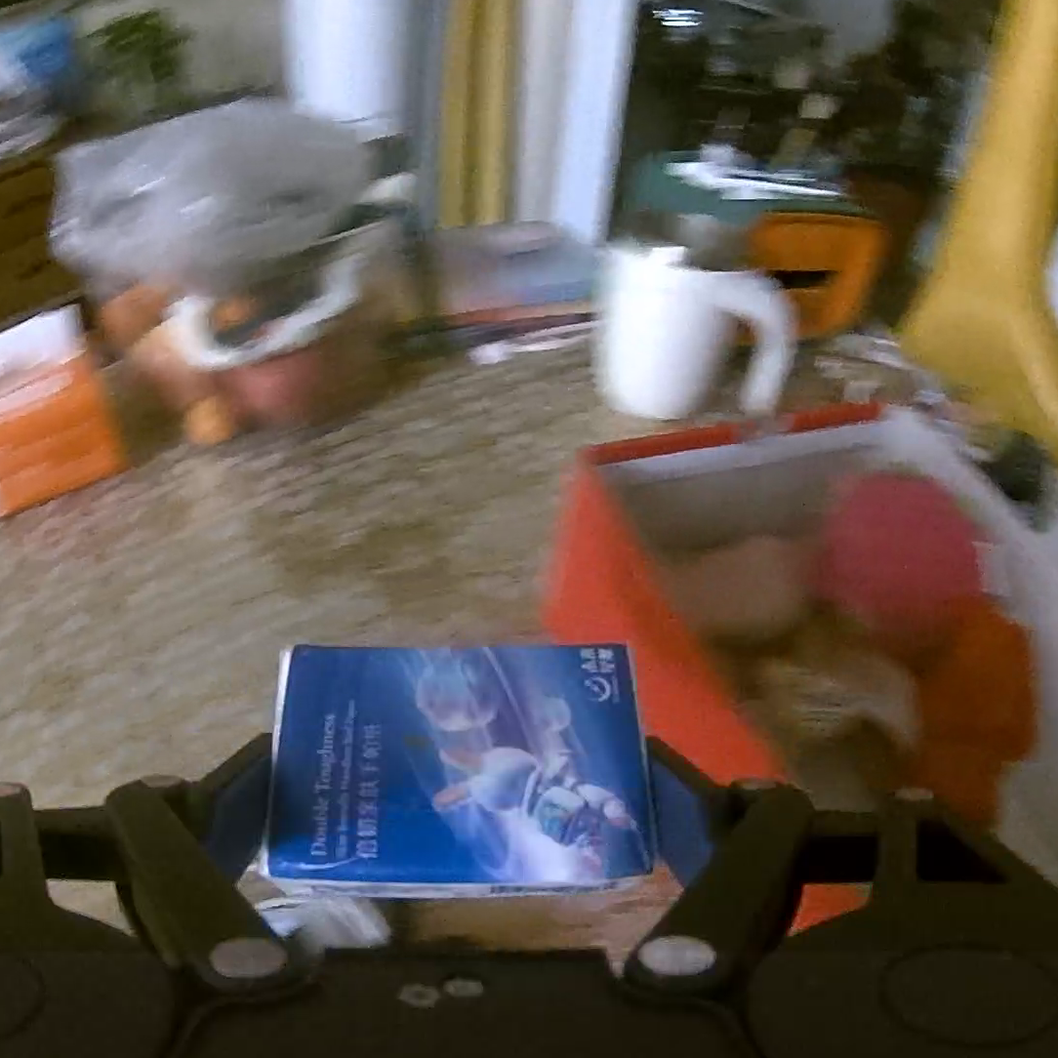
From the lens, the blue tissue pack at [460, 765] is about 13 cm away.
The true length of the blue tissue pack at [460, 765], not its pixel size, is 7 cm.
